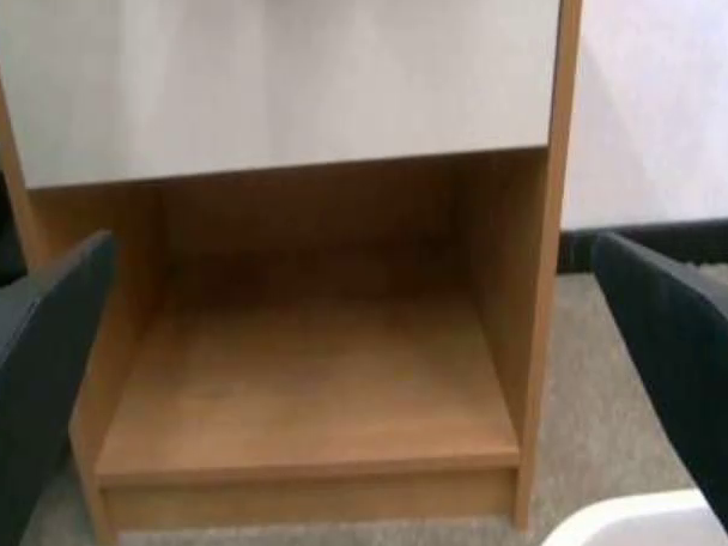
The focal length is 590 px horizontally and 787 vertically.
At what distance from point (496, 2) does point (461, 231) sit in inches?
13.58

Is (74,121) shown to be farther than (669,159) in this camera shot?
No

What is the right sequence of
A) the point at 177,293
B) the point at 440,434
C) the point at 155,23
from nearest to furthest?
the point at 155,23 → the point at 440,434 → the point at 177,293

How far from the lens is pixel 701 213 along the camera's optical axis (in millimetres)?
804

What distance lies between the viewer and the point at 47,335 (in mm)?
92

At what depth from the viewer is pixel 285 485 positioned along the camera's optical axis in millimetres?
523

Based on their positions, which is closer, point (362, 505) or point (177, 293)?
point (362, 505)

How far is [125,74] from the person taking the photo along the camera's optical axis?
363 mm

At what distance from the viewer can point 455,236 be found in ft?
2.395

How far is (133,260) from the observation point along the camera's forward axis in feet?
1.981

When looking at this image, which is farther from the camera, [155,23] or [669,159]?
[669,159]

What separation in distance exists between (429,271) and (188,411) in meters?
0.304

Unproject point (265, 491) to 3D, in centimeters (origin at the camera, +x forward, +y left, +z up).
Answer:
(52.5, 8.9, -14.7)

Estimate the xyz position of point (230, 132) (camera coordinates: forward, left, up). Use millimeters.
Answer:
(383, 89, 71)

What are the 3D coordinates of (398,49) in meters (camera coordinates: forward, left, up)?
(0.369, -0.021, 0.106)

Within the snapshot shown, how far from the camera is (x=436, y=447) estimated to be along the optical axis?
0.523 metres

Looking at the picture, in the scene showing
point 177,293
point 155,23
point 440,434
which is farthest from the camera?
point 177,293

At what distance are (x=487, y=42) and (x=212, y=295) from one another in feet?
1.391

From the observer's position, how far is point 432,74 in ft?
1.235

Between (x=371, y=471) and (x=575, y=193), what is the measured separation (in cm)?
42.7

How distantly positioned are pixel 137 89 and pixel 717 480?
1.177 ft

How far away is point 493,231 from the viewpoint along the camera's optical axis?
0.564 m

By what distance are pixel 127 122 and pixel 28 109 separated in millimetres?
68
